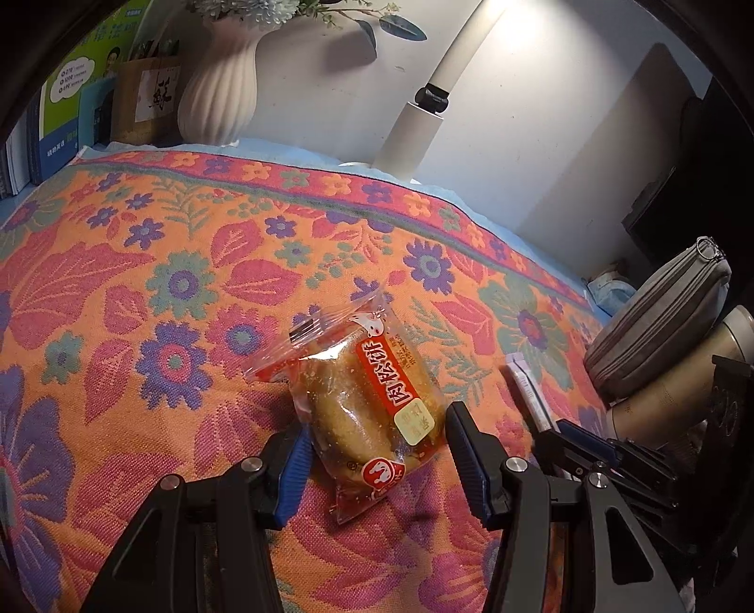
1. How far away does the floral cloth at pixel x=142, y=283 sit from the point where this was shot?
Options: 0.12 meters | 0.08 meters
0.12 meters
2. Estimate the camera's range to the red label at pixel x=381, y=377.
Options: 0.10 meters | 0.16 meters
0.10 meters
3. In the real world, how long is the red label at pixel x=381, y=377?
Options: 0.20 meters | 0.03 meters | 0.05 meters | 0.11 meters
0.03 meters
